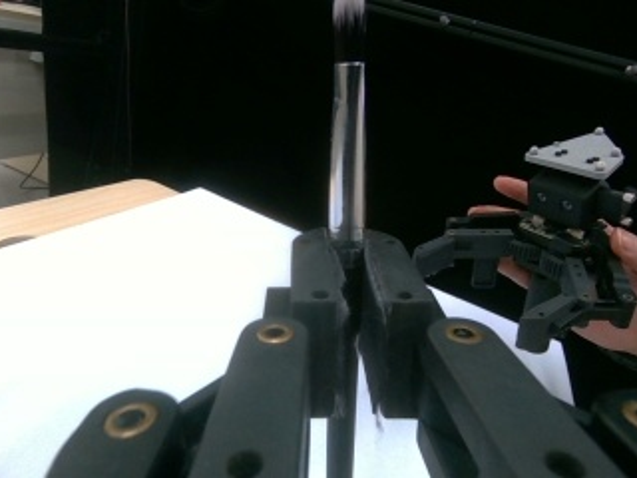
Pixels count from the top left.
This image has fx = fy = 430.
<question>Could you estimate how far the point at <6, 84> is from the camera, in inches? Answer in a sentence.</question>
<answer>Along the camera's viewing axis, the point at <6, 84> is 56.9in out.</answer>
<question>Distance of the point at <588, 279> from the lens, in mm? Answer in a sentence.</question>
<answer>From the lens, the point at <588, 279> is about 269mm away.</answer>
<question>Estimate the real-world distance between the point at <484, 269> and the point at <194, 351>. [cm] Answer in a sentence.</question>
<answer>The estimated distance from the point at <194, 351> to the point at <484, 269> is 23.2cm.</answer>
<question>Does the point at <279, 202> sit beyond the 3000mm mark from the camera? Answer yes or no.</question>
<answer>No</answer>
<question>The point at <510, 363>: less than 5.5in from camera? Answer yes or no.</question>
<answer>Yes</answer>
